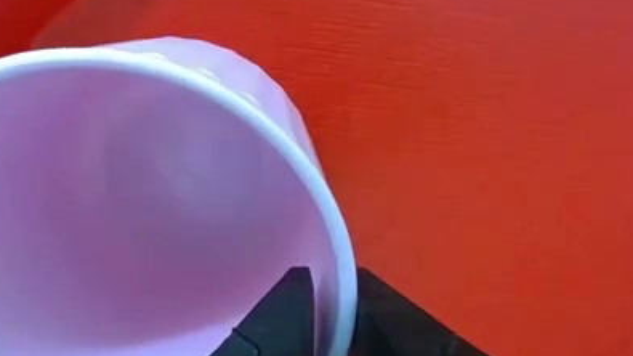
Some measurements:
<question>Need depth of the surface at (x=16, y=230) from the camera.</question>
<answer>12.1 centimeters</answer>
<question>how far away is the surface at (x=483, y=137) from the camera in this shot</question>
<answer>18.4 centimeters</answer>
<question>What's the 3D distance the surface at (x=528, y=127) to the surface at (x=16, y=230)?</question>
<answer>16.1 centimeters</answer>
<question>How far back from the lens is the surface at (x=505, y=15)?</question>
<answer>17.2 centimeters</answer>
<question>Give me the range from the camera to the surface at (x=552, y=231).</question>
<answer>19.6 centimeters</answer>
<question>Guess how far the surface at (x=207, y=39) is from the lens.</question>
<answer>16.7 centimeters</answer>
